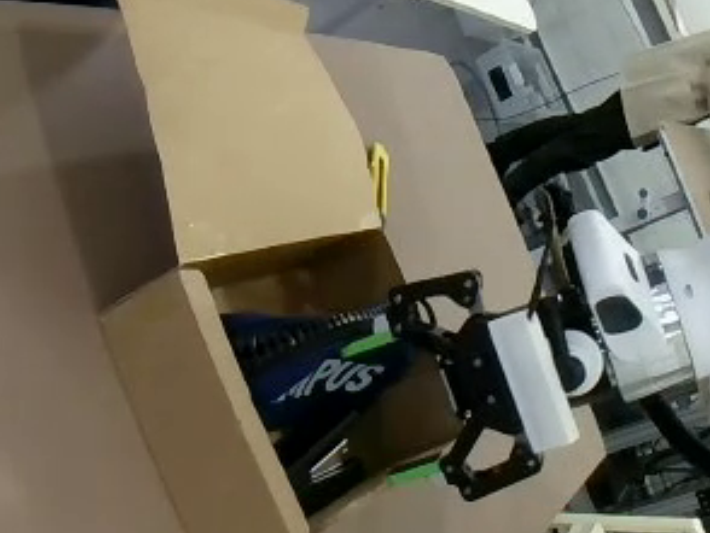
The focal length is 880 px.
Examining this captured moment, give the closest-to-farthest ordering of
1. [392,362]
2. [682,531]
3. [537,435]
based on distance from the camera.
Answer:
[537,435] < [392,362] < [682,531]

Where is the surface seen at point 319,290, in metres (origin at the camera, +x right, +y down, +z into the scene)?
(-0.030, 0.020, 0.748)

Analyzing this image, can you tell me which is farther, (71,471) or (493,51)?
(493,51)

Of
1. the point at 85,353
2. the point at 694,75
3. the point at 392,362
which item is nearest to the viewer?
the point at 85,353

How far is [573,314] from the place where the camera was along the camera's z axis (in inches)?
19.64

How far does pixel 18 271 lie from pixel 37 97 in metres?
0.132

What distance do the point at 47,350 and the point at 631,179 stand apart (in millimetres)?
3755

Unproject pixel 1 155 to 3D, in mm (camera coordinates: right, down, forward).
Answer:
(-231, -74, 537)

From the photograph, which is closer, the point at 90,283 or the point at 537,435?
the point at 537,435

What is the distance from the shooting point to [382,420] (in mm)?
737

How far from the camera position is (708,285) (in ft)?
1.602

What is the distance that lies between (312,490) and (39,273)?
26.2cm

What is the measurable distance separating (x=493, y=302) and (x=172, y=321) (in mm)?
575

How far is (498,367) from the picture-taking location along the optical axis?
49.0 centimetres

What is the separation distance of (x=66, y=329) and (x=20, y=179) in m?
0.102

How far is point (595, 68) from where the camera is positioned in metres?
4.239

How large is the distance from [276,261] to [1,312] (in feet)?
0.805

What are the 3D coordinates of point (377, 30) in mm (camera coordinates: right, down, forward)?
(64, -875, 3183)

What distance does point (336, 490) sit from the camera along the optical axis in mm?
670

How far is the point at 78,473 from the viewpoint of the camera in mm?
498

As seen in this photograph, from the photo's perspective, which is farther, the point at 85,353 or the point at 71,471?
the point at 85,353

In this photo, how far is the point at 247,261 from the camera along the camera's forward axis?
0.619 metres

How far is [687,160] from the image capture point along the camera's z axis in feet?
8.397
